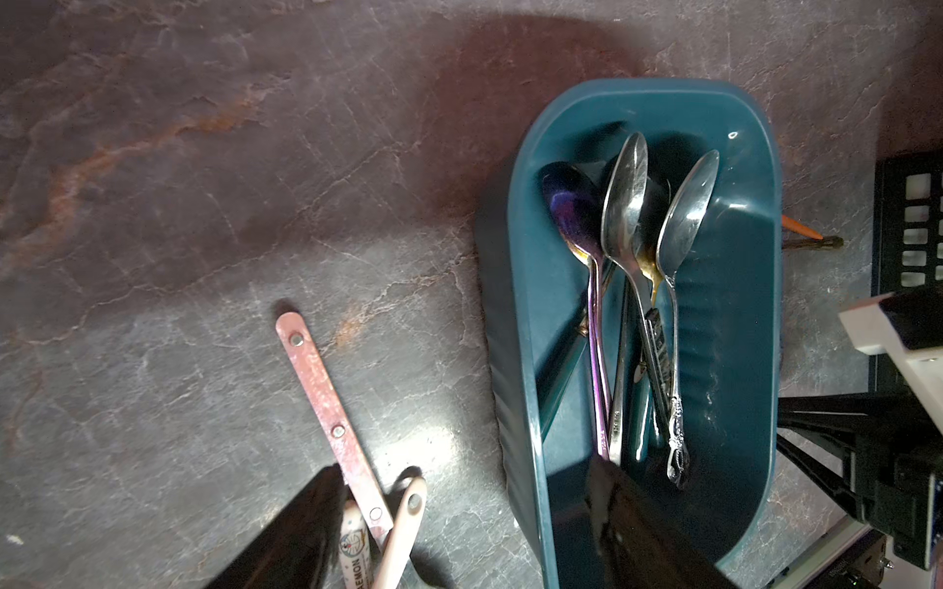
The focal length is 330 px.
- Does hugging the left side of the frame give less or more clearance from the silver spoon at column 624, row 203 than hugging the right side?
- more
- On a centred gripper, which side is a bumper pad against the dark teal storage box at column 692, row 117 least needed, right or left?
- left
